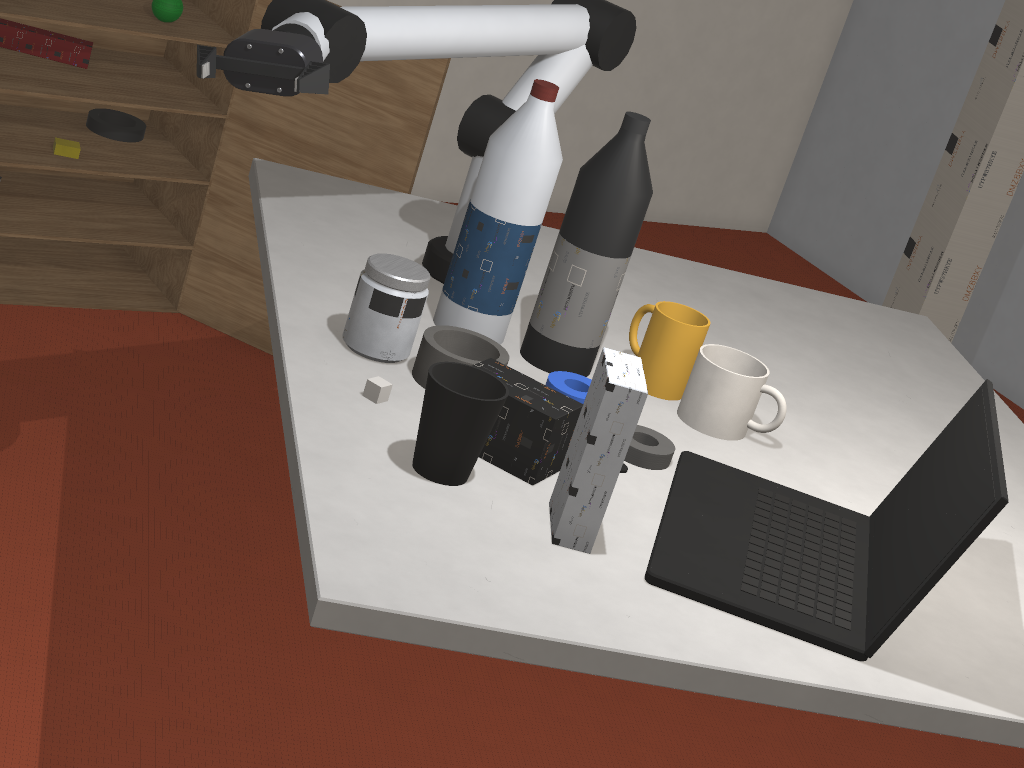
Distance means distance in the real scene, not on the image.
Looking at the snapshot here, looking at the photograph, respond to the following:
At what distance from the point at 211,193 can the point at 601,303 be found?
5.228ft

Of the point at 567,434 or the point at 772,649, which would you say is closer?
the point at 772,649

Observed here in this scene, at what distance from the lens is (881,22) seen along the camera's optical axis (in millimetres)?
5216

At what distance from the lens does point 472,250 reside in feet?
7.361

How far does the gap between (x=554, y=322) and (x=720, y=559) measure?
0.438 meters

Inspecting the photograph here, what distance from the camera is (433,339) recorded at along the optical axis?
2.122 metres

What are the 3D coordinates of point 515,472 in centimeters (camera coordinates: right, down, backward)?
(0.4, 9.0, -197.9)

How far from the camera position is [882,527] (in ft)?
6.747

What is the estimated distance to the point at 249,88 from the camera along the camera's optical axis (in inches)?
79.39

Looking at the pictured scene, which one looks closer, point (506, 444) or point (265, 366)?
point (506, 444)

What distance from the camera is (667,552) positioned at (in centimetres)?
189.8

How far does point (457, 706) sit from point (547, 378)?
74.9cm

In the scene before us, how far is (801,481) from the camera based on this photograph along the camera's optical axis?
7.219 feet

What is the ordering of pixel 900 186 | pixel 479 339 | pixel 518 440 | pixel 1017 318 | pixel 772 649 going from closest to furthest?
pixel 772 649, pixel 518 440, pixel 479 339, pixel 1017 318, pixel 900 186

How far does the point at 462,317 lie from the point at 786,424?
0.417 metres

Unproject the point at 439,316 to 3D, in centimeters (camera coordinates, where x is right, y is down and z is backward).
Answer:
(-8.5, -7.9, -229.1)

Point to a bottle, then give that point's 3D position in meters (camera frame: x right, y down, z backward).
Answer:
(591, 254), at (0.090, -0.147, -2.212)

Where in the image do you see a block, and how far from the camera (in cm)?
[377, 390], 203.7 cm

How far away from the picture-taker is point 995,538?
2.220 metres
